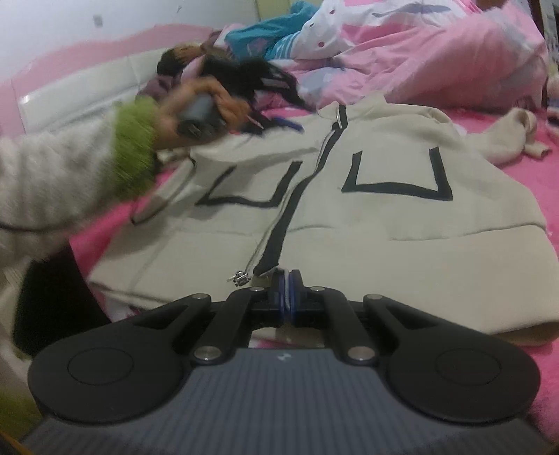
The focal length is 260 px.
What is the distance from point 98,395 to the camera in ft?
0.114

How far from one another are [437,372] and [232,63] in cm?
35.7

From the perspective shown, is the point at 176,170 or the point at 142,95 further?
the point at 142,95

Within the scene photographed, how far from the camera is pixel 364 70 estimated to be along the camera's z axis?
630 mm

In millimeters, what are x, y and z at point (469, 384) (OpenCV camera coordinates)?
(42, 38, 39)

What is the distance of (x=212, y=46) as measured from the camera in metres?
0.971

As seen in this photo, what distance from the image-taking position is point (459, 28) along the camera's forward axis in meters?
0.380

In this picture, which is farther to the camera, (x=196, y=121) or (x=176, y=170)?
(x=176, y=170)

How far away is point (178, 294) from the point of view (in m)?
0.202

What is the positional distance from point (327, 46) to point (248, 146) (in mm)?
518

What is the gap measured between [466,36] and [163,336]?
676 mm

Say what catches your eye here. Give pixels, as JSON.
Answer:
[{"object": "pink bedspread", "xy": [546, 402]}]

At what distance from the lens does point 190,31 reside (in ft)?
4.281

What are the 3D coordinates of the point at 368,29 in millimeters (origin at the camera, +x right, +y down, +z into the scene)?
(257, -577, 614)

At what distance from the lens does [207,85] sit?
0.269m

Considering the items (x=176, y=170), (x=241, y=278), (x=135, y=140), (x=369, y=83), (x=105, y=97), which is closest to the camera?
(x=241, y=278)

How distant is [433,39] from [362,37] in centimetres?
25.0

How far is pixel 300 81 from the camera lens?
748 millimetres
